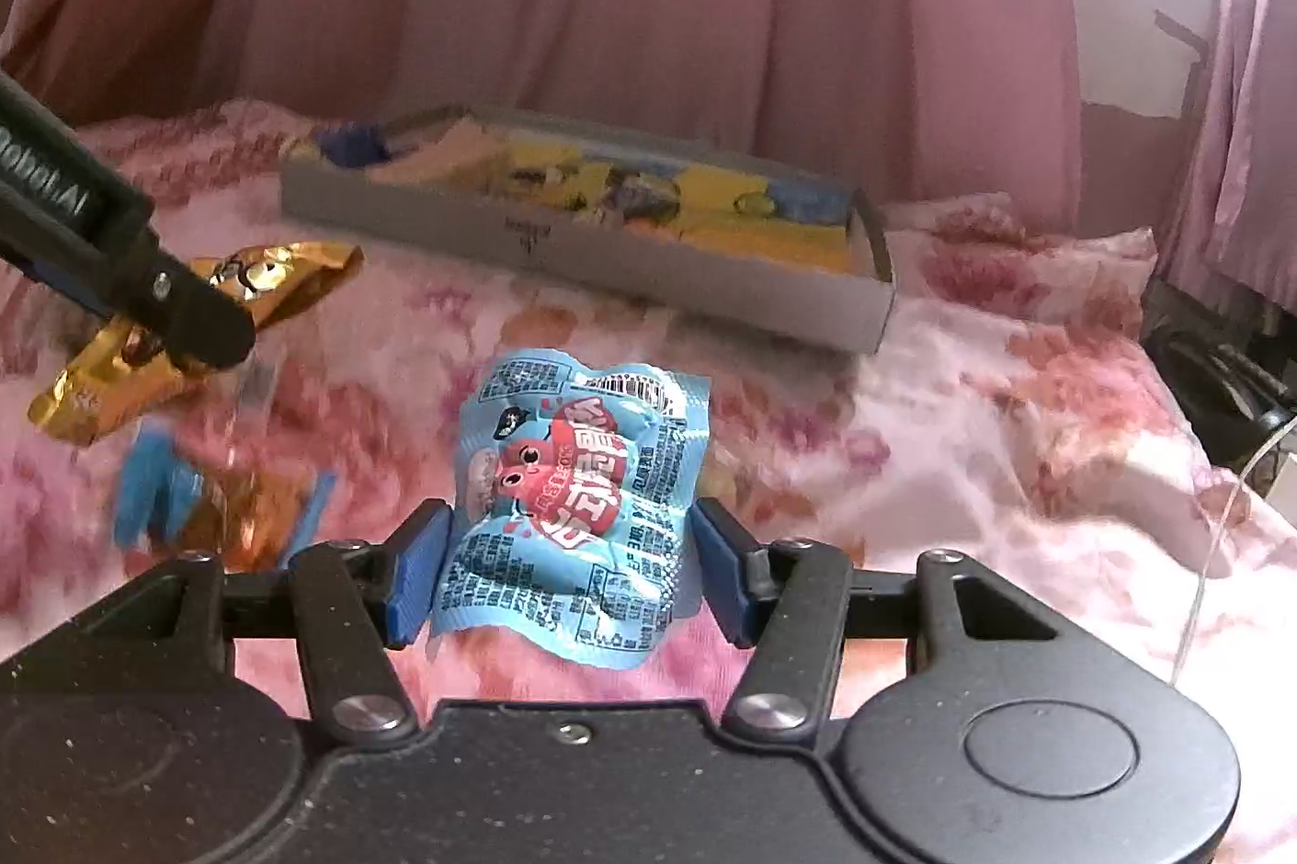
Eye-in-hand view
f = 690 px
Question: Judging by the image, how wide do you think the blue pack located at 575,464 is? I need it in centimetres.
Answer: Best guess: 4.7 cm.

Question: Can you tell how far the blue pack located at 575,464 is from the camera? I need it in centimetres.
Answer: 13.9 cm.

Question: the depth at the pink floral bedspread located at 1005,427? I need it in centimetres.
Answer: I'd say 30.2 cm.

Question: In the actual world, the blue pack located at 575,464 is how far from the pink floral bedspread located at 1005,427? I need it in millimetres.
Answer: That's roughly 276 mm.

